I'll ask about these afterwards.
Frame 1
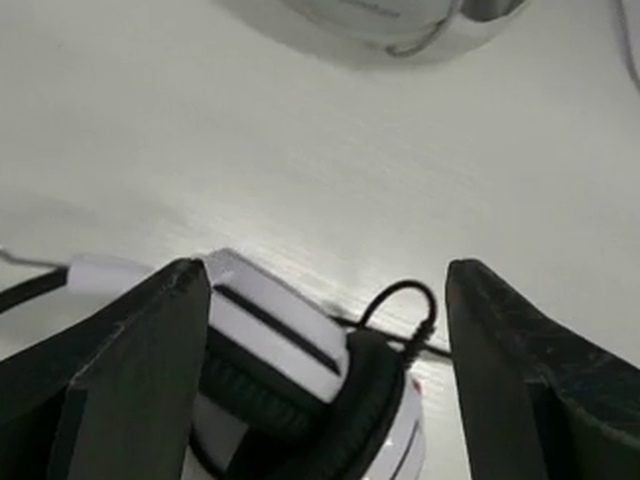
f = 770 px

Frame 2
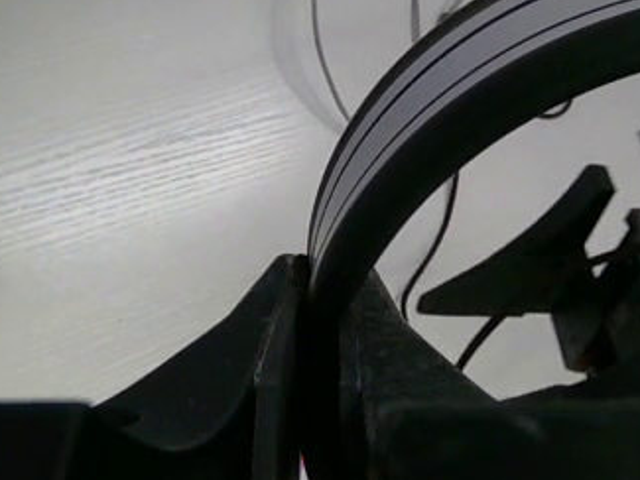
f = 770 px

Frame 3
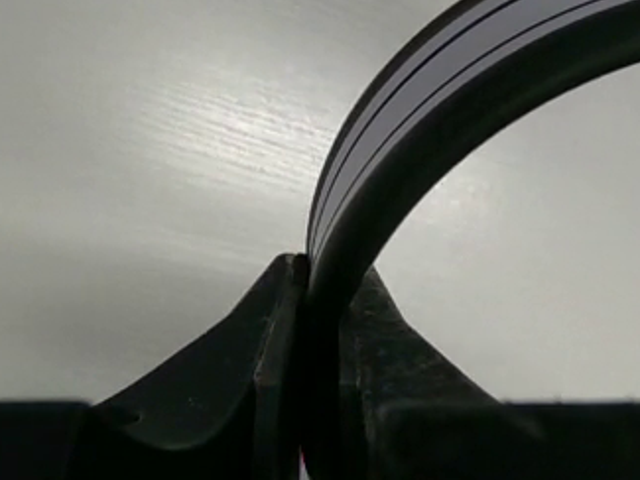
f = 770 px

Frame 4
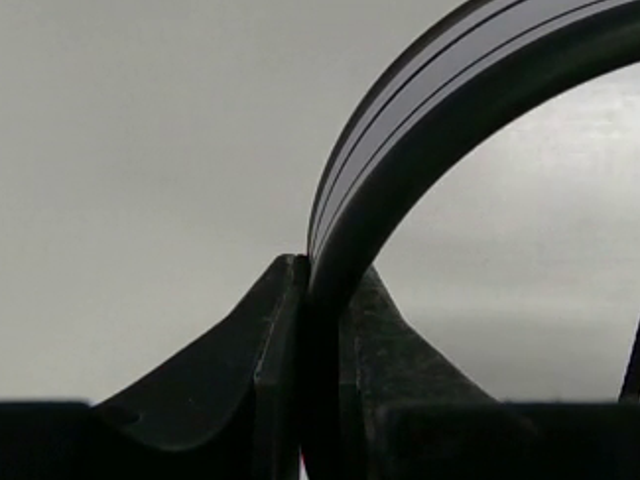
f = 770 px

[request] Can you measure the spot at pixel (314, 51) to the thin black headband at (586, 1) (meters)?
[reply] Around 0.290 m.
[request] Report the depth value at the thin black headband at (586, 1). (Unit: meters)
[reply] Around 0.101 m.
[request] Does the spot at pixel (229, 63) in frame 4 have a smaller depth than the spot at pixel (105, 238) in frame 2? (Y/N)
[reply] Y.
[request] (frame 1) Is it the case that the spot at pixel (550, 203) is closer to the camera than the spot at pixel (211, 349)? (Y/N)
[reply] N.
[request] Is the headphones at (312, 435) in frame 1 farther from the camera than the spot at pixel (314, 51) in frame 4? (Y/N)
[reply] N.
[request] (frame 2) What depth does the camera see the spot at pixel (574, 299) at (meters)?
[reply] Around 0.408 m.
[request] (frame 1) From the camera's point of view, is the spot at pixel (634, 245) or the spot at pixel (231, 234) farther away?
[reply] The spot at pixel (634, 245).
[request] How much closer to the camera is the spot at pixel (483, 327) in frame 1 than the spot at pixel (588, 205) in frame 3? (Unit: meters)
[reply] 0.277 m.
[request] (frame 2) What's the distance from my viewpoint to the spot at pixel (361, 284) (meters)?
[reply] Around 0.112 m.
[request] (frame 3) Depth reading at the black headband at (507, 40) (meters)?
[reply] Around 0.100 m.
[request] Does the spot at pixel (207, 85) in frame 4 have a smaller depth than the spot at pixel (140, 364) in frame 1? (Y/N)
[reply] N.
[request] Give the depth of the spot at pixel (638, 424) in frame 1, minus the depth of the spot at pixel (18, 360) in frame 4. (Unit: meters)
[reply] -0.323 m.
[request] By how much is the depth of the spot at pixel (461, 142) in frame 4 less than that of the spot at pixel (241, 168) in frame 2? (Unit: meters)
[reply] 0.431 m.
